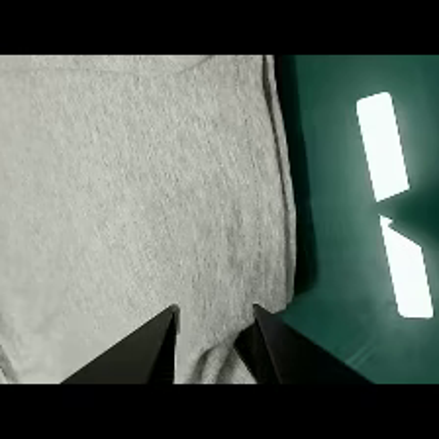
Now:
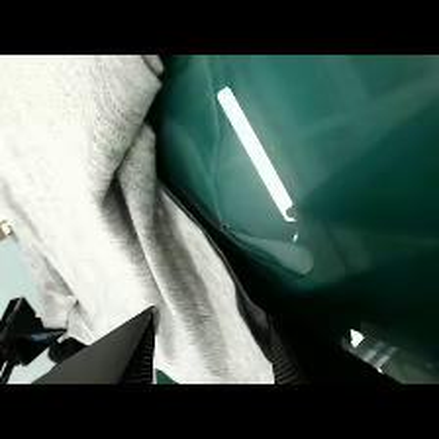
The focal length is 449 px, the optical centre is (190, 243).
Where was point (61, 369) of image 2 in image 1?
on the gripper
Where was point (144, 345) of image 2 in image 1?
on the gripper
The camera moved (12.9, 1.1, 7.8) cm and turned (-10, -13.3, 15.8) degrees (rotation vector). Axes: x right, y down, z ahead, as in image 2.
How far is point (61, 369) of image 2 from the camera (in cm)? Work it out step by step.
Same point in image 1: it moves with the camera, so can't triangulate
Depth by eye ≈ 11.9 cm
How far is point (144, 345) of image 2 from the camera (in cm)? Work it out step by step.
Same point in image 1: it moves with the camera, so can't triangulate
Depth by eye ≈ 14.5 cm
